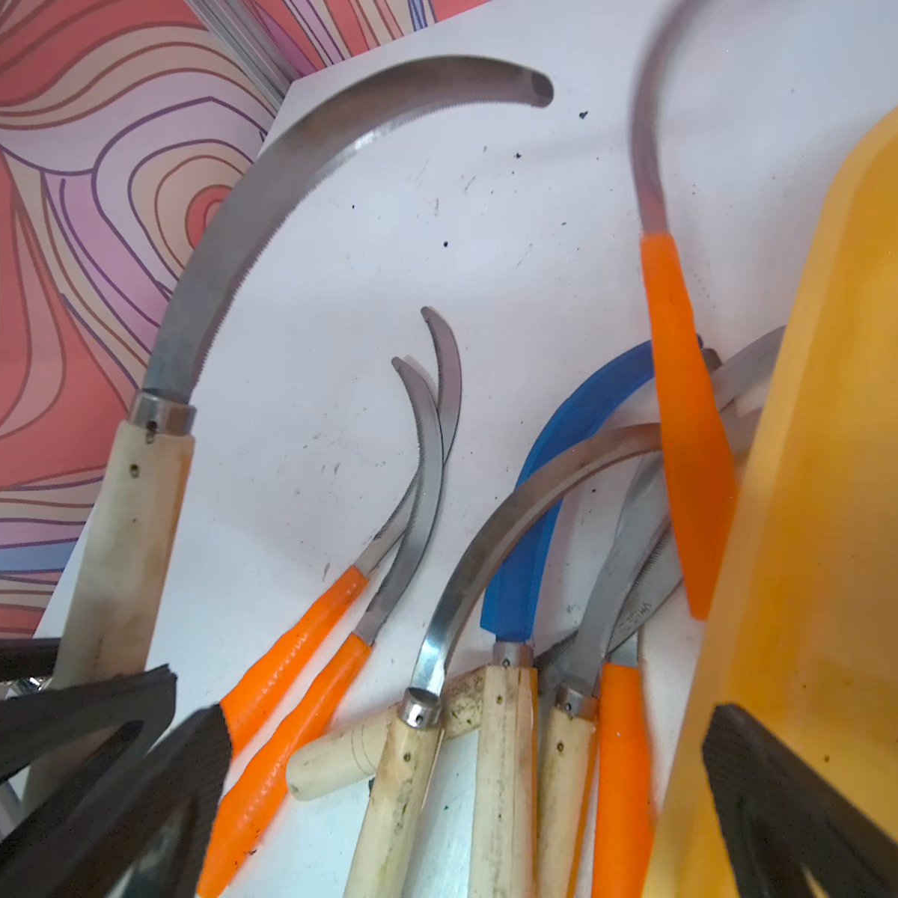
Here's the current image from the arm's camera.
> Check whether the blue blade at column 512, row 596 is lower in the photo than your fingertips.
no
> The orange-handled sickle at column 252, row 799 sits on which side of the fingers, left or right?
left
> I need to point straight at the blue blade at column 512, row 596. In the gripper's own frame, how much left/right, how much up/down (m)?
0.016 m right; 0.065 m down
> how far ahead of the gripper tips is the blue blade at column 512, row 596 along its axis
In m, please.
0.108 m
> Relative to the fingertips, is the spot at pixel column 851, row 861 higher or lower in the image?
lower
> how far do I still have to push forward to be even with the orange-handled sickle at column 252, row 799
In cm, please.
9.8 cm
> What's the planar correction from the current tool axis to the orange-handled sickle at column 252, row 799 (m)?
0.119 m left; 0.188 m down
